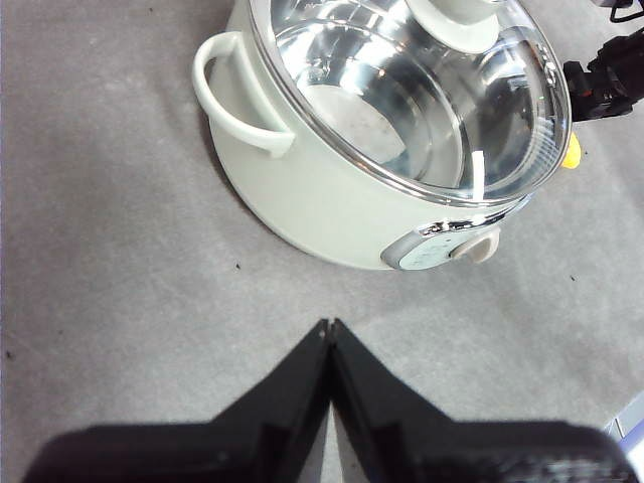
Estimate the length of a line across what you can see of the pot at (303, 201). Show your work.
Actual size ~ 25.3 cm
Edges: (211, 135), (573, 135)
Size in the image = 573 - 211 = 362 px
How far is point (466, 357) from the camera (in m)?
0.40
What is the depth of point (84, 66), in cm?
36.0
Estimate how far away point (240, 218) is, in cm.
36.2
